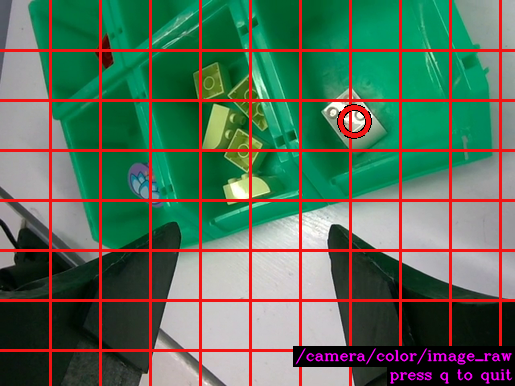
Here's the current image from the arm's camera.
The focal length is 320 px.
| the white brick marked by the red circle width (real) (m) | 0.032 |
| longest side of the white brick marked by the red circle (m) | 0.049 |
